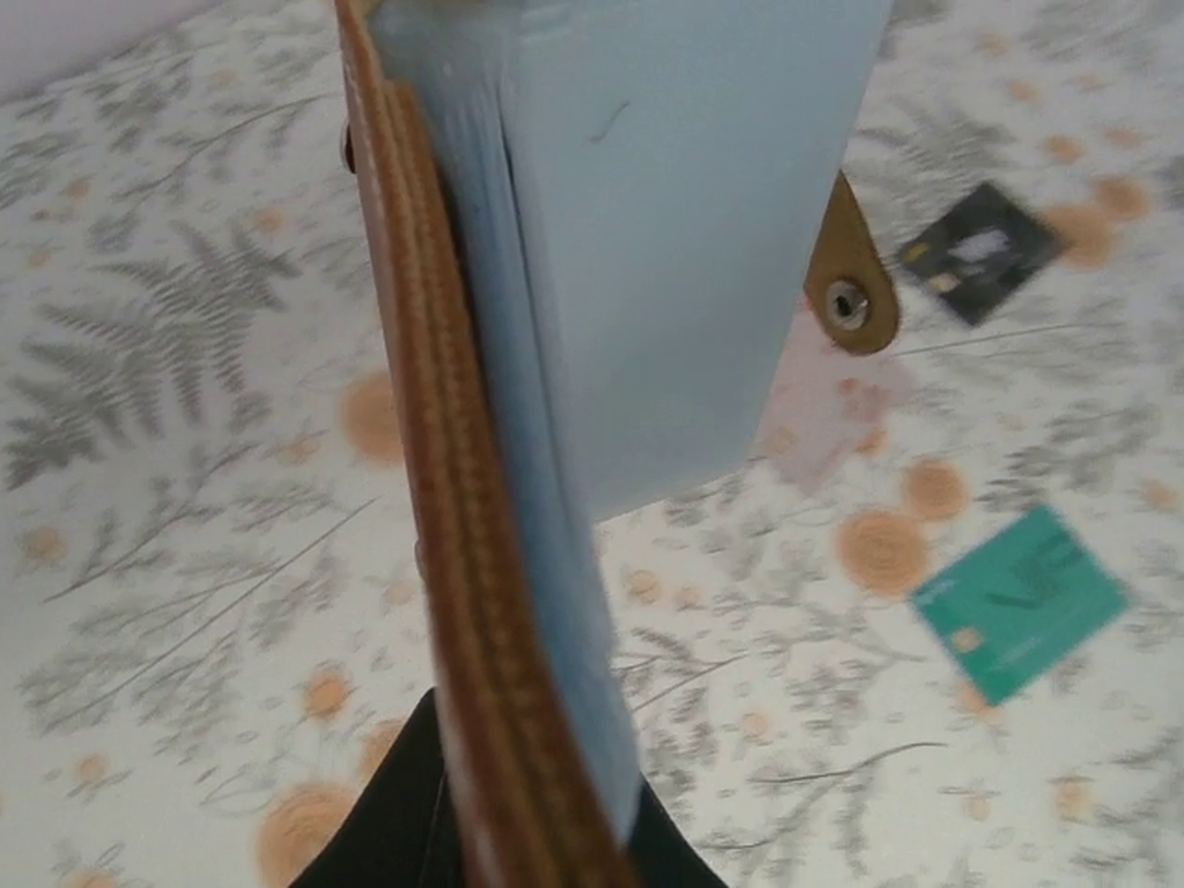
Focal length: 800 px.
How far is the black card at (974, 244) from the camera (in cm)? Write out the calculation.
Actual size ≈ 5.3 cm
Edge pixels: (945, 211), (1015, 290)
Size in the image = sqrt((1015 - 945)^2 + (290 - 211)^2) = 106 px
Depth = focal length * actual size / size in the image = 800 * 5.3 / 106 = 40.0 cm
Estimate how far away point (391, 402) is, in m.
0.357
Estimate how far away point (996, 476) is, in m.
0.358
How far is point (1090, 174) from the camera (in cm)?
42.6
